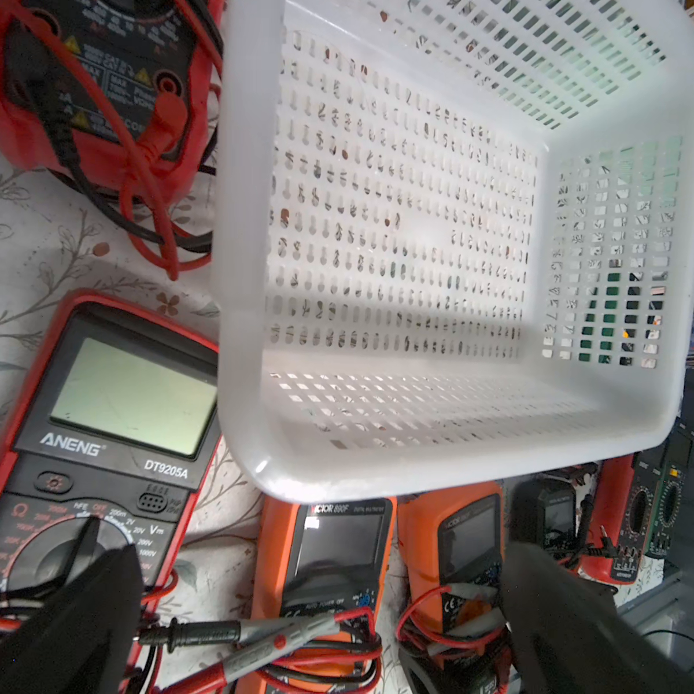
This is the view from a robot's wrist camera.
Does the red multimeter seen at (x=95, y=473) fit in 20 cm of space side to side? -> Yes.
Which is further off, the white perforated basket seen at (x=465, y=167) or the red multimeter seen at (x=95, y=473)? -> white perforated basket
